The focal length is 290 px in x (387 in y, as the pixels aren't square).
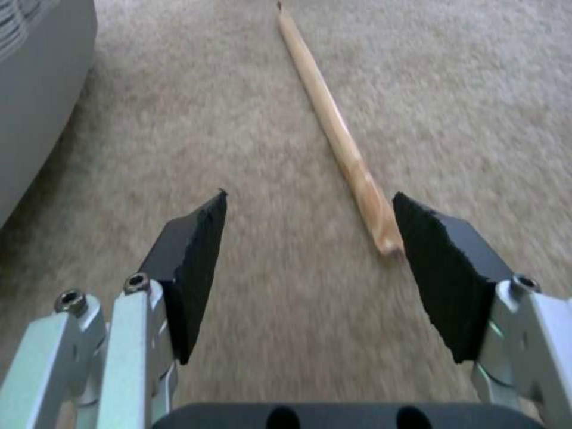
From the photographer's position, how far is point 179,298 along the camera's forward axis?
0.281ft

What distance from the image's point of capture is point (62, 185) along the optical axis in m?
0.190

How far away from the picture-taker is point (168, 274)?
87mm

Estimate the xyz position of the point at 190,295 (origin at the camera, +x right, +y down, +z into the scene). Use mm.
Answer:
(-32, 20, 94)

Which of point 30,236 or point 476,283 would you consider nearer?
point 476,283

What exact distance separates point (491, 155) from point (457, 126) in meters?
0.028

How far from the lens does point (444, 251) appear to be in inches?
3.95

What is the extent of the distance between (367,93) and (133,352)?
0.223 metres

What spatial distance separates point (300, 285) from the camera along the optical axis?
0.483 feet

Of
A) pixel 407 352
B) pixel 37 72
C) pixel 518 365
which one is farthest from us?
pixel 37 72

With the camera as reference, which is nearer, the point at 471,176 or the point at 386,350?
the point at 386,350

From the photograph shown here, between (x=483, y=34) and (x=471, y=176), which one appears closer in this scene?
(x=471, y=176)

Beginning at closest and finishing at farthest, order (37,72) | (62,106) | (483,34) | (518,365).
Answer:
(518,365), (37,72), (62,106), (483,34)

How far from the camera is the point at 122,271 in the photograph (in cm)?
15.5

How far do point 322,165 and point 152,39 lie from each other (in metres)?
0.232

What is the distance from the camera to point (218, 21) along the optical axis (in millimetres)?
323

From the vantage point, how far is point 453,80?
242 mm

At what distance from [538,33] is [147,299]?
38.4 centimetres

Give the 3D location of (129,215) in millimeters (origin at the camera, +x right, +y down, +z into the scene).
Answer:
(-96, 1, 175)

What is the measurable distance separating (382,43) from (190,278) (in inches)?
10.55

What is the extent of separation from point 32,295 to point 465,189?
25.1 centimetres

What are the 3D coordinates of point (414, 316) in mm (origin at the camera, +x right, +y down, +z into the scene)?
(61, 37, 135)

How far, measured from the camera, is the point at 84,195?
0.184 m
